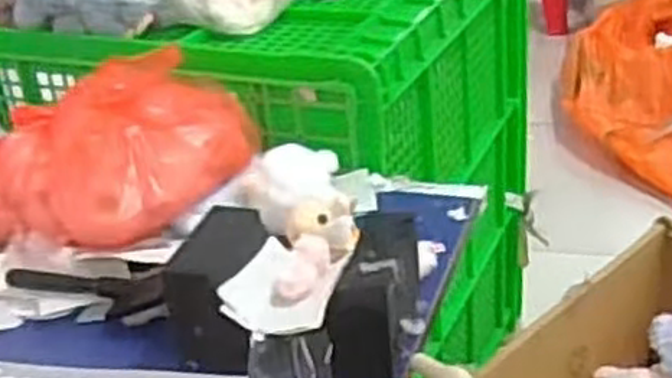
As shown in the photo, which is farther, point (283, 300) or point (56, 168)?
point (56, 168)

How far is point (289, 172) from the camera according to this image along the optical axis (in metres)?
0.809

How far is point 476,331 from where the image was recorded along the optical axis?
132.1 centimetres

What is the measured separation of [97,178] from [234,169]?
0.421ft

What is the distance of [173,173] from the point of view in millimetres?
776

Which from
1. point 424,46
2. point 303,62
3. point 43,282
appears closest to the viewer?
point 43,282

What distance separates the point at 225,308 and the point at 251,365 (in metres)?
0.041

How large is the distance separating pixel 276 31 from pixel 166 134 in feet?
0.761

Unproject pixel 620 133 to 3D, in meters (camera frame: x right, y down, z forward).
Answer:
(0.599, -0.120, 1.963)

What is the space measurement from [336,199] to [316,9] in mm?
348

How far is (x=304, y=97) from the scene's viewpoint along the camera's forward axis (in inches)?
34.79

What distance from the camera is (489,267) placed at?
1.348m

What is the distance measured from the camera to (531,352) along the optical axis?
1.100 m

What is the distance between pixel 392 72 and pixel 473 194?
15.5 centimetres

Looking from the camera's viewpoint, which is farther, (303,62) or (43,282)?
(303,62)

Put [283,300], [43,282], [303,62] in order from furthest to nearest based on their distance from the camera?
1. [303,62]
2. [43,282]
3. [283,300]

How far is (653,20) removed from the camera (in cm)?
239.0

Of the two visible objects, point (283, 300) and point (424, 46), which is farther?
point (424, 46)

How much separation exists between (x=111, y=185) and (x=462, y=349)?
66.9cm

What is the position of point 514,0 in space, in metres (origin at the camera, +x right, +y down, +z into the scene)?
(0.233, -0.246, 1.245)

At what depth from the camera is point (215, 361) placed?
0.669 meters

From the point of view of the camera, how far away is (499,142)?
1.306 metres

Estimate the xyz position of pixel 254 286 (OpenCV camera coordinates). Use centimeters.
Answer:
(-5.4, 6.6, 66.1)
